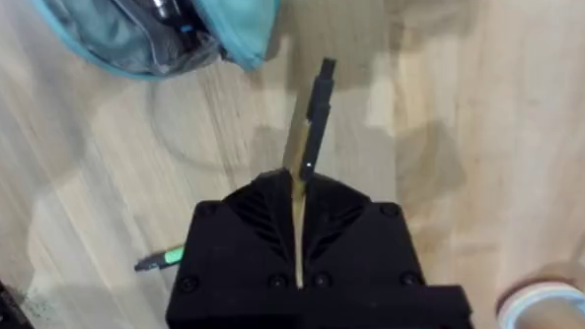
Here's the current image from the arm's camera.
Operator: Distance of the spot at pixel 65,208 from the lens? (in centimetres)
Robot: 31.2 centimetres.
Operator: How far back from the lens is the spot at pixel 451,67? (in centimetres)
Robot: 25.3 centimetres.
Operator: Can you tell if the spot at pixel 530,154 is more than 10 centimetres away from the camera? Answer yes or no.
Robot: Yes.
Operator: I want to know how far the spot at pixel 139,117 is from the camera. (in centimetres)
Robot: 27.3 centimetres.
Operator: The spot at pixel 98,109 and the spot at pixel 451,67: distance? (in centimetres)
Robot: 26.0 centimetres.
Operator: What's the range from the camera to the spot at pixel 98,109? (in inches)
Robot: 10.6 inches.
